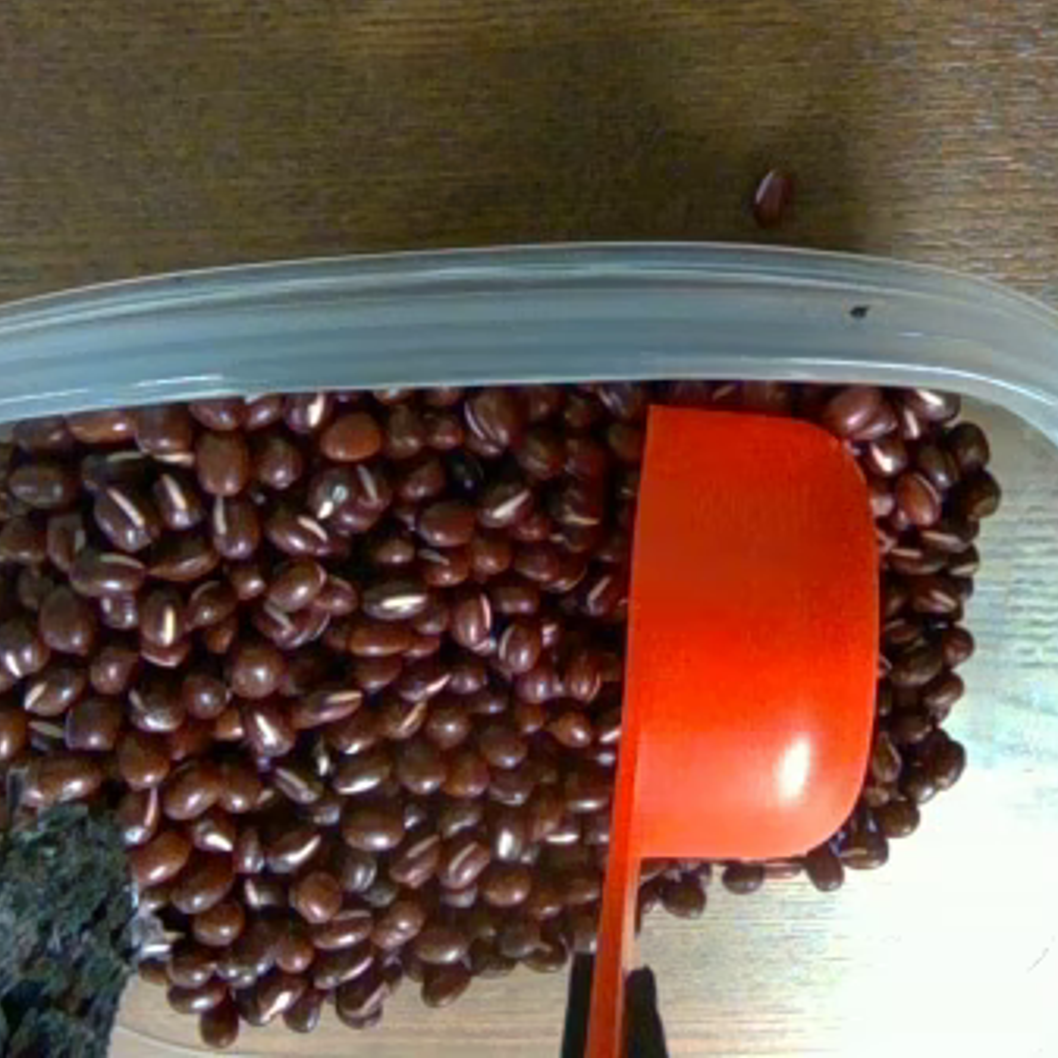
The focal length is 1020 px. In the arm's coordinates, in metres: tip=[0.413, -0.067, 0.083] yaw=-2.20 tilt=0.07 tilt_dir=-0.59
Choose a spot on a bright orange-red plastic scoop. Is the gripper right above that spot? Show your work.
Bright orange-red plastic scoop: pixel (755, 538)
Going straight down, the gripper lands at: (631, 736)
Error right in the image ≈ 0.014 m
Error up in the image ≈ 0.020 m
Image right, in the arm's axes = (cos(yaw), sin(yaw)) = (cos(-2.20), sin(-2.20)) = (-0.589, -0.808)
Image up, in the arm's axes = (-sin(yaw), cos(yaw)) = (0.808, -0.589)
Move = error right · image right + error up · image up = 0.014 · (-0.589, -0.808) + 0.020 · (0.808, -0.589) = (0.008, -0.023) m
New position = tip + move = (0.413, -0.067) + (0.008, -0.023) = (0.421, -0.090) m
Distance to move = √(0.008² + (-0.023)²) = 0.024 m
Lined up (within 0.02 m)? 0.024 ≥ 0.02, so no
